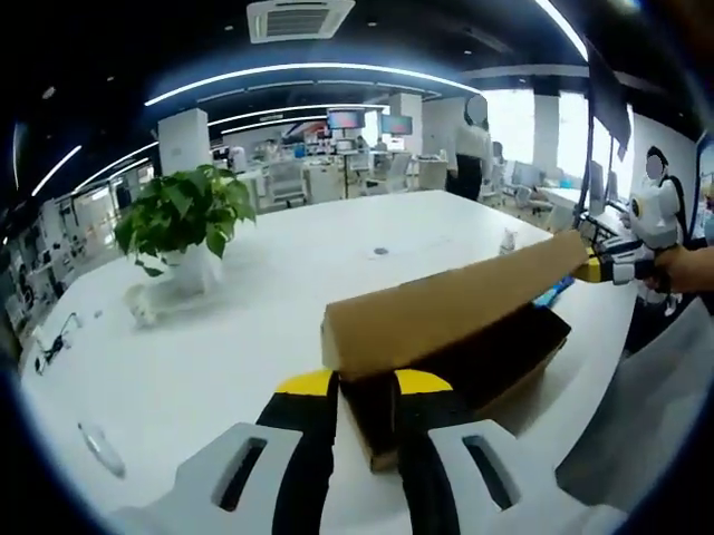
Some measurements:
camera to the counter seen at (223, 334) longer than camera to the point at (302, 67)?
(A) No
(B) Yes
Answer: A
What's the camera depth reading for the shoe box lid seen at (446, 307)?
(A) 117 mm
(B) 59 mm
(C) 83 mm
Answer: A
Which is the more distant of the point at (348, 81) and the point at (273, 292)?
(A) the point at (348, 81)
(B) the point at (273, 292)
Answer: A
Camera-to-point at (206, 201) range?
(A) 1966 mm
(B) 4307 mm
(C) 897 mm
(D) 409 mm
Answer: D
How far is the shoe box lid seen at (446, 307) from the counter seen at (223, 334)?
(A) 203 mm
(B) 401 mm
(C) 790 mm
Answer: B
the point at (329, 96) further than 2100 mm from cam
(A) No
(B) Yes
Answer: B
Estimate how far from the lens the point at (205, 224) is.
(A) 370 mm
(B) 770 mm
Answer: A
How far back from the lens is the point at (202, 98)?
(A) 1638 mm
(B) 3071 mm
Answer: B
